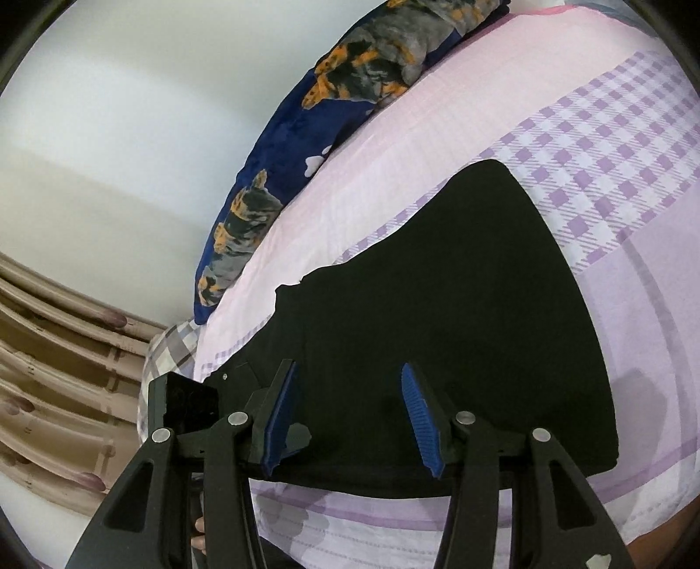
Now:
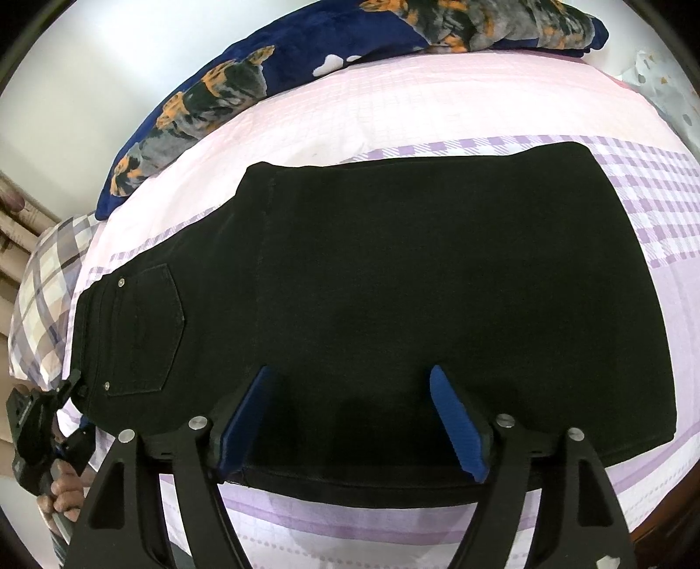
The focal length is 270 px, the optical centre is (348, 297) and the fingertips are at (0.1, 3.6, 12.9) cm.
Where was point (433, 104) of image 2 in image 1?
[381, 181]
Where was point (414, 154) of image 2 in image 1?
[367, 246]
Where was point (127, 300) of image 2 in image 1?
[230, 388]
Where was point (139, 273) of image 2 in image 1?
[234, 369]
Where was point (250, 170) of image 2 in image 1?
[278, 291]
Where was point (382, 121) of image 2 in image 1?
[350, 217]
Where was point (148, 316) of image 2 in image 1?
[243, 396]
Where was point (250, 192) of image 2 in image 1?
[281, 306]
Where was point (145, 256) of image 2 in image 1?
[236, 355]
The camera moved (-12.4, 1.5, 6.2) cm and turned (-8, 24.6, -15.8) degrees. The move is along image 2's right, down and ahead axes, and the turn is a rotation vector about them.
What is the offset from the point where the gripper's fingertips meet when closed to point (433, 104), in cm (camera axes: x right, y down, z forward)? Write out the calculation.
In image 1: (381, 181)
Lens distortion: too large to triangulate
Depth ≈ 20.6 cm
Right of the camera ≈ 8.4 cm
Down from the camera ≈ -19.0 cm
Offset = (right, down, depth) − fingertips = (8.4, -19.0, 20.6) − (0.1, 3.6, 12.9) = (8.3, -22.6, 7.7) cm
Would closing now pinch that exact spot? no
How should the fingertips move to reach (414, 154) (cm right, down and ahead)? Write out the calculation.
In image 1: (367, 246)
Lens distortion: large, but it has little effect on this depth
Corrected for the turn = (367, 246) rotated by (8, -24.6, 15.8) degrees = (267, 193)
Disparity in x = 267 − 414 = -147 px
Pixels from centre = 267 − 348 = -81 px
Depth = (focal length × move right − pixels from centre × move ahead) / disparity = (270 × (-12.4) − (-81) × 6.2) / (-147) = (-3348 − (-502.2)) / (-147) = -2845.8 / (-147) = 19.4 cm
Right of the camera ≈ 5.4 cm
Down from the camera ≈ -11.6 cm
Offset = (right, down, depth) − fingertips = (5.4, -11.6, 19.4) − (0.1, 3.6, 12.9) = (5.3, -15.2, 6.5) cm
Would closing now pinch that exact spot? no
